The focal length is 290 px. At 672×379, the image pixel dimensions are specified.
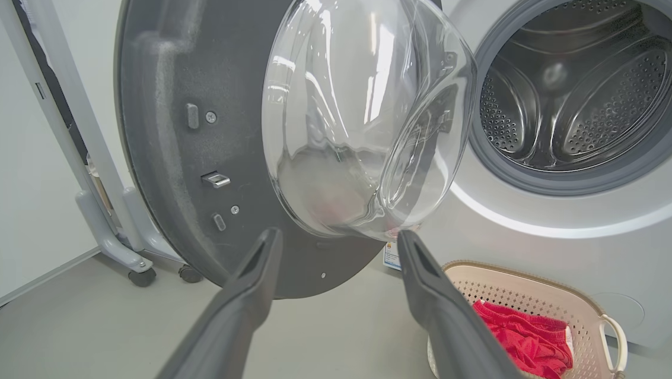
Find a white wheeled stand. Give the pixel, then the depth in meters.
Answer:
(107, 231), 0.828 meters

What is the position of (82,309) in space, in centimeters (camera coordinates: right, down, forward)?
(-60.7, 28.6, 68.4)

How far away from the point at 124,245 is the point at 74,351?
0.321 meters

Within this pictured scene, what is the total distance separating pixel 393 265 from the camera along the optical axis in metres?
0.753

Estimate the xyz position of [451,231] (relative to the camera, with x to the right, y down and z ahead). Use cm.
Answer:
(24.9, 9.2, 62.1)

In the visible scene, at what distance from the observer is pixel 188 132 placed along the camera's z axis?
18.9 cm

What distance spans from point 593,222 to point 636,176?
10.1 cm

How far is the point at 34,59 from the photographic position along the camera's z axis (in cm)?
62.3

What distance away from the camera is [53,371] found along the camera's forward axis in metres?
0.553

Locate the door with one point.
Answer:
[215,130]

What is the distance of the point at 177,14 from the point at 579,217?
0.641m

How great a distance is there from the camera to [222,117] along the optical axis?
204 millimetres

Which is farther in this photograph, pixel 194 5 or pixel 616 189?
pixel 616 189

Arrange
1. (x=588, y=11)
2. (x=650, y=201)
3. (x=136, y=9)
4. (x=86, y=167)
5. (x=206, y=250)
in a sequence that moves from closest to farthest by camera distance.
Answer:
(x=136, y=9)
(x=206, y=250)
(x=650, y=201)
(x=588, y=11)
(x=86, y=167)

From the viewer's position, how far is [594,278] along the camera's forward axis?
512 millimetres

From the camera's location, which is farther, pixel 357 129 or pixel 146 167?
pixel 357 129

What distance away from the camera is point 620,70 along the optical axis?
61.2 cm

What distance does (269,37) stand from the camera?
214mm

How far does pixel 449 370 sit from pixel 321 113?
209mm
